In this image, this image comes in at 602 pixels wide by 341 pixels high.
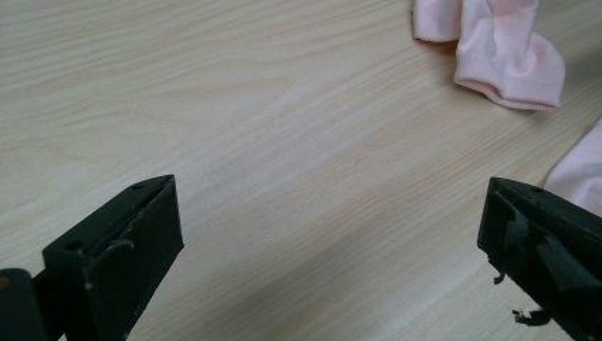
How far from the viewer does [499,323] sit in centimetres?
13.6

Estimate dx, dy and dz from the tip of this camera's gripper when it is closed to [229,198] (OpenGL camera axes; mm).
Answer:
(-43, -5, -28)

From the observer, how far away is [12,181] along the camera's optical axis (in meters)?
0.131

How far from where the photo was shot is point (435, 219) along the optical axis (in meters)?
0.152

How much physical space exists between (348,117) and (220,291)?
4.23 inches

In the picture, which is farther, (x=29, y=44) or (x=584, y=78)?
(x=584, y=78)

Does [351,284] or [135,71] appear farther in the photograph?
[135,71]

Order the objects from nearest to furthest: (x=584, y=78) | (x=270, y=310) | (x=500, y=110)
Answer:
(x=270, y=310) → (x=500, y=110) → (x=584, y=78)

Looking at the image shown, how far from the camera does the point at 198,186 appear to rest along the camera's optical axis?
0.142m

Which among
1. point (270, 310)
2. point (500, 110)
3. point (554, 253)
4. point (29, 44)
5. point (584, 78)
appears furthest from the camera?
point (584, 78)

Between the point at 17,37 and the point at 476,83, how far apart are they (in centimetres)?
24.9

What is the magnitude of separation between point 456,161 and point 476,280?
2.42 inches

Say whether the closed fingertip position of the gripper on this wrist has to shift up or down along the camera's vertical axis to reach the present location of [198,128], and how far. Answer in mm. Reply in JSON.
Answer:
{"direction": "up", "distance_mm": 28}

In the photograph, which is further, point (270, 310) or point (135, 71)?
point (135, 71)

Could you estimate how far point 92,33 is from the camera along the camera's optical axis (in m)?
0.167

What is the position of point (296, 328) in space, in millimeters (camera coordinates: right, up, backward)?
(-2, -64, -124)

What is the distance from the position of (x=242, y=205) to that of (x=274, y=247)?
2.4 cm

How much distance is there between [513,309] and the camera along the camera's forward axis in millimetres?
139

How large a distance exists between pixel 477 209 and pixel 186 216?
0.143 meters

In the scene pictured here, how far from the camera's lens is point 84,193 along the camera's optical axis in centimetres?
13.3

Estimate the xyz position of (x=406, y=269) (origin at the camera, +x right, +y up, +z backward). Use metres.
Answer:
(0.048, -0.045, -0.140)

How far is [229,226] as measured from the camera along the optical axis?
0.447 ft

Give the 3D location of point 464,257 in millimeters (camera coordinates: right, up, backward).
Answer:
(78, -41, -146)

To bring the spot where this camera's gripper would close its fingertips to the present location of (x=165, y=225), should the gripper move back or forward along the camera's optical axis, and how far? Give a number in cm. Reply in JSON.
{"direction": "back", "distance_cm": 3.5}

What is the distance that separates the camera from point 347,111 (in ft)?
0.558

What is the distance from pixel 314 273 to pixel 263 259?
23mm

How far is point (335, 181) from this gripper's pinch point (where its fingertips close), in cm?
4.0
